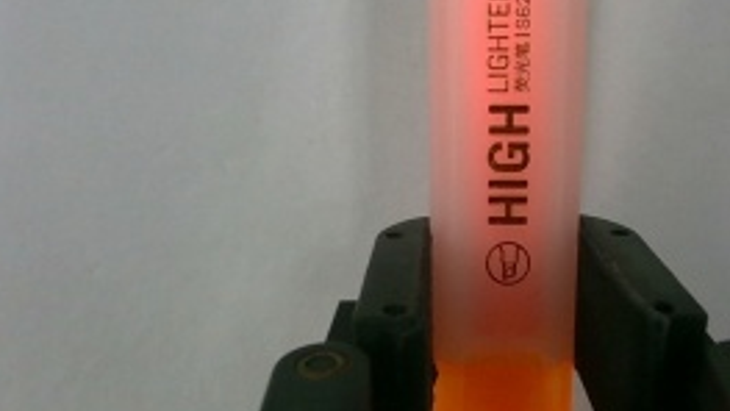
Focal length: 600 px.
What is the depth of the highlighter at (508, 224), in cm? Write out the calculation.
Real span ≈ 1.9 cm
Edge pixels: (431, 224), (575, 224)
Apparent span = 575 - 431 = 144 px
Distance = focal length · real span / apparent span = 600 · 1.9 / 144 = 7.9 cm
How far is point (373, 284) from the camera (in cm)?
7.6
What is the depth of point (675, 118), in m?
0.118
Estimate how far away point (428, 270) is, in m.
0.084
